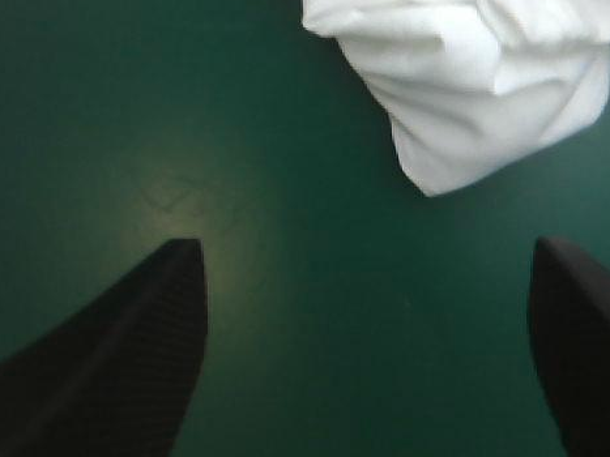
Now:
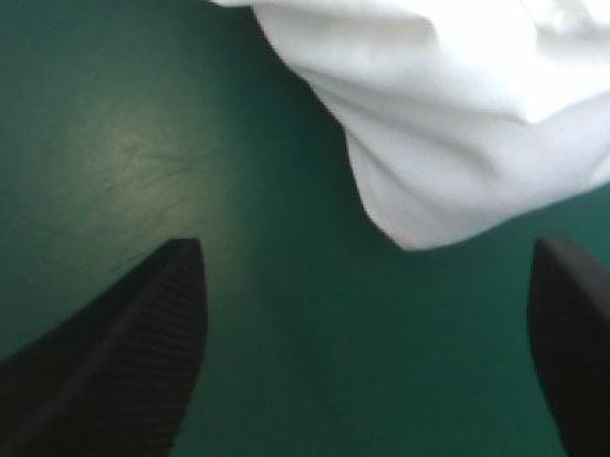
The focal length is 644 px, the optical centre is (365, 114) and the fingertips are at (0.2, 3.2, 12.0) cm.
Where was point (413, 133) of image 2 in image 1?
[431, 112]
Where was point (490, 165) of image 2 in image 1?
[478, 128]
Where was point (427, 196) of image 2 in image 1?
[441, 153]
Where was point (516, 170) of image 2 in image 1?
[494, 131]
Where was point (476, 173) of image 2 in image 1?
[470, 135]
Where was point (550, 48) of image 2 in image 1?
[511, 59]
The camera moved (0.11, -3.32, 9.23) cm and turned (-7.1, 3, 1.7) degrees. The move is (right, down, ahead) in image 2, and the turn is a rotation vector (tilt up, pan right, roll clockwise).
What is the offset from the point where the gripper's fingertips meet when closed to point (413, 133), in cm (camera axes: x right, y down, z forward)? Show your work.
Match in image 1: (431, 112)
Lens distortion: small
With the camera's turn undone = (431, 112) rotated by (7.1, -3, -1.7) degrees = (396, 30)
Parallax in y = 30 - 133 = -103 px
Pixels from centre = 30 - 114 = -84 px
Depth = (focal length * move down - pixels from centre * move ahead) / parallax = (644 * (-3.32) - (-84) * 9.23) / (-103) = (-2138.08 - (-775.32)) / (-103) = -1362.76 / (-103) = 13.2 cm
Right of the camera = (x - centre x) * depth / focal length = (413 - 365) * 13.2 / 644 = 1.0 cm
Down from the camera = (y - centre y) * depth / focal length = (133 - 114) * 13.2 / 644 = 0.4 cm
From the fingertips = (right, down, depth) - fingertips = (1.0, 0.4, 13.2) - (0.2, 3.2, 12.0) = (0.8, -2.8, 1.2) cm
Between the fingers? no
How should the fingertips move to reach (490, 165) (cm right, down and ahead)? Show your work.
Match in image 1: (478, 128)
Lens distortion: small
With the camera's turn undone = (478, 128) rotated by (7.1, -3, -1.7) degrees = (443, 45)
Parallax in y = 45 - 165 = -120 px
Pixels from centre = 45 - 114 = -69 px
Depth = (focal length * move down - pixels from centre * move ahead) / parallax = (644 * (-3.32) - (-69) * 9.23) / (-120) = (-2138.08 - (-636.87)) / (-120) = -1501.21 / (-120) = 12.5 cm
Right of the camera = (x - centre x) * depth / focal length = (490 - 365) * 12.5 / 644 = 2.4 cm
Down from the camera = (y - centre y) * depth / focal length = (165 - 114) * 12.5 / 644 = 1.0 cm
From the fingertips = (right, down, depth) - fingertips = (2.4, 1.0, 12.5) - (0.2, 3.2, 12.0) = (2.2, -2.2, 0.5) cm
Between the fingers? maybe
